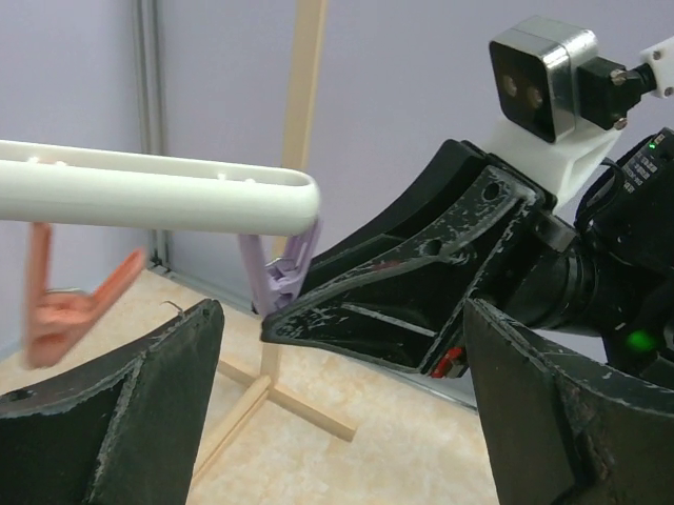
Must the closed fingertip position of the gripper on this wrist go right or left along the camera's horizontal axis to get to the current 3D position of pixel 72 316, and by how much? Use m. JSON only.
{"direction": "left", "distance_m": 0.090}

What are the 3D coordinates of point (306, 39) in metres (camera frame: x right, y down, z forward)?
(-0.025, -0.175, 0.372)

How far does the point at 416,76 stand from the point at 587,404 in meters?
0.54

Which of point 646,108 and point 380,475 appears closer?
point 646,108

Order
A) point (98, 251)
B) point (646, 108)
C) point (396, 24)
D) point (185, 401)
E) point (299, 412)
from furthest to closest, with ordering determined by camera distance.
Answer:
point (98, 251), point (299, 412), point (396, 24), point (646, 108), point (185, 401)

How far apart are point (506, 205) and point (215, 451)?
1.655 feet

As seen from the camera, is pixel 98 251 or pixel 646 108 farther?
pixel 98 251

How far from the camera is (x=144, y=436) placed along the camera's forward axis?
0.303 feet

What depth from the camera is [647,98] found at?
0.46 m

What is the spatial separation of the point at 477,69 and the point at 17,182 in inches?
20.28

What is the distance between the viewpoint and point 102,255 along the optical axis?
758 millimetres

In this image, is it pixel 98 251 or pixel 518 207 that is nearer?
pixel 518 207

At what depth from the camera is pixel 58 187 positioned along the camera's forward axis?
4.70 inches

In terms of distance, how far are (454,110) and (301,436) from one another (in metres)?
0.46

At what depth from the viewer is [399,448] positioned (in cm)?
59.7

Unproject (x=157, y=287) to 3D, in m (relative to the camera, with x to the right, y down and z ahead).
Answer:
(-0.310, 0.061, 0.788)

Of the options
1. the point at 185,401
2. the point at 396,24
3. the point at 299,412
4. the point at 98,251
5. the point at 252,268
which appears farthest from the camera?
the point at 98,251

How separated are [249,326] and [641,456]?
713 mm

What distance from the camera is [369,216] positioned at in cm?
67.1

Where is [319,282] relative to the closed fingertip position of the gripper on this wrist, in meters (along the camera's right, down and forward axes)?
(-0.009, -0.006, 0.048)

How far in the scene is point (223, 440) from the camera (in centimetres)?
56.6

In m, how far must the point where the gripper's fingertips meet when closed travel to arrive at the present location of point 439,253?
0.06

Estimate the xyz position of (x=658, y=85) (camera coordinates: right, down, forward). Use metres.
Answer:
(0.112, -0.058, 0.155)

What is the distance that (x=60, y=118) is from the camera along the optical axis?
0.61 m

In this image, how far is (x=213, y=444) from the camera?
551 mm

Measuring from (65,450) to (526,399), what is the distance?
88 millimetres

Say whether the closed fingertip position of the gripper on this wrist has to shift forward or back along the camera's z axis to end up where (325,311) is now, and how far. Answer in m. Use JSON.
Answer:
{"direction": "forward", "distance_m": 0.044}
